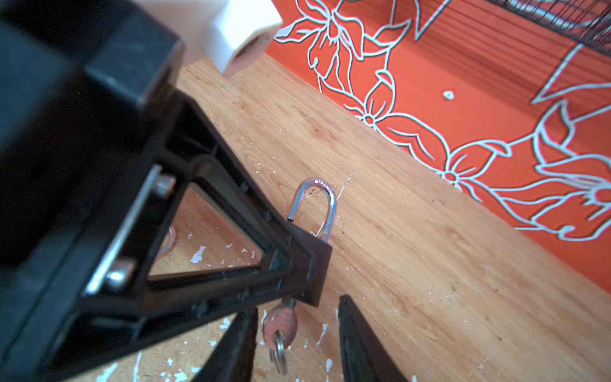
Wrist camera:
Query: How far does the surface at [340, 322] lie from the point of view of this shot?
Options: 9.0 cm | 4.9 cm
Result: 9.0 cm
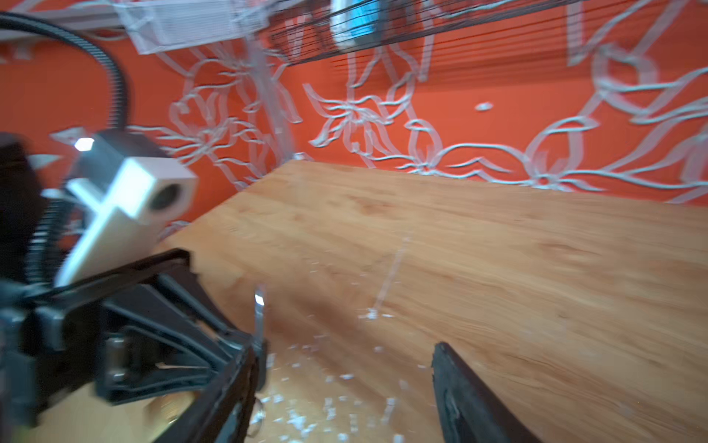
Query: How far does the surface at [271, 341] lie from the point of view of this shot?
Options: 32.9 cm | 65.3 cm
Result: 32.9 cm
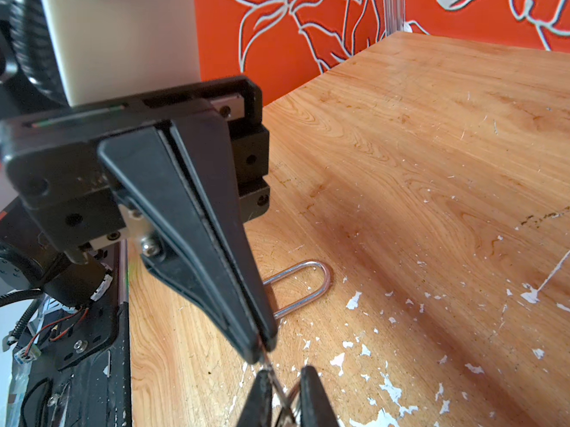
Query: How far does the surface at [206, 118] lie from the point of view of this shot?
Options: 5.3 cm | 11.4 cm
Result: 11.4 cm
